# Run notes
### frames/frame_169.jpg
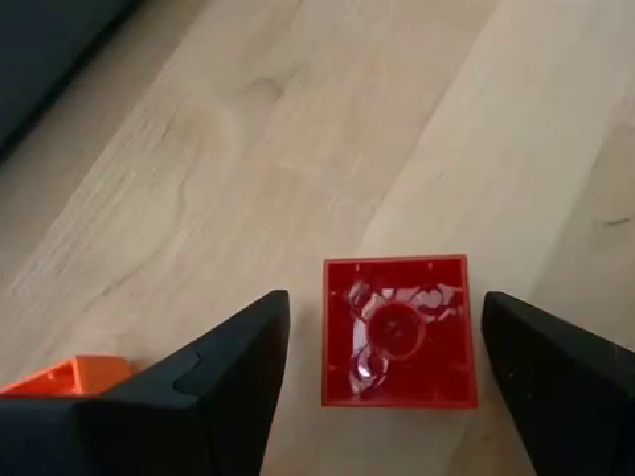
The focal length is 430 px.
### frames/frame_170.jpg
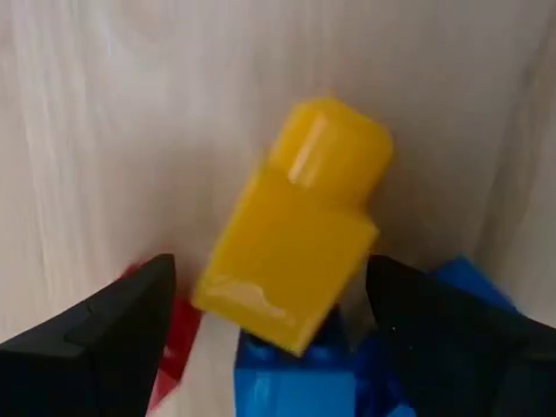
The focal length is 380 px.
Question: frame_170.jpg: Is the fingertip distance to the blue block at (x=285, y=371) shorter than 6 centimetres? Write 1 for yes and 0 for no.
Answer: 1

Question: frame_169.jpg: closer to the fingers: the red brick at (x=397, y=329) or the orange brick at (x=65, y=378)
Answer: the red brick

